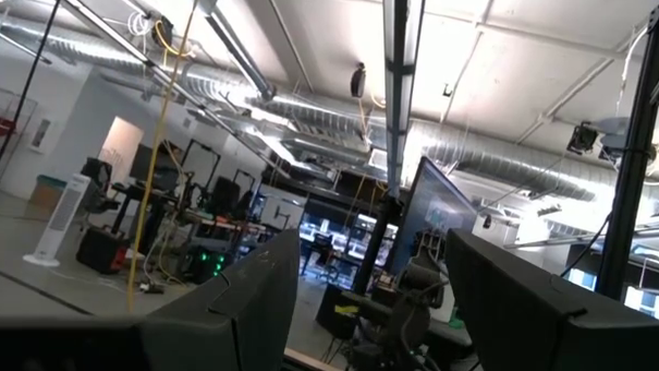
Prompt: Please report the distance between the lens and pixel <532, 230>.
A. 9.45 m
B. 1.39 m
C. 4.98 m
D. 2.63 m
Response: C

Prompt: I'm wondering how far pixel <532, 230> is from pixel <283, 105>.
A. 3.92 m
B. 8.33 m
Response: A

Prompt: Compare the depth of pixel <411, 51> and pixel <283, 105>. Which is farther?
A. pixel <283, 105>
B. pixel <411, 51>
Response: A

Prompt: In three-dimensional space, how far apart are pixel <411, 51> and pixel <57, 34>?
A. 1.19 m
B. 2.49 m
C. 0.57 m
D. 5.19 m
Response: D

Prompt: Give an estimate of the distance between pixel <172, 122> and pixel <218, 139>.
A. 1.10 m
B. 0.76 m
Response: B

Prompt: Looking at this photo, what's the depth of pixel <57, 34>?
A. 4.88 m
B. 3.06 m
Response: A

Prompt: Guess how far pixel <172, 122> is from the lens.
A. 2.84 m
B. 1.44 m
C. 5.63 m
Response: C

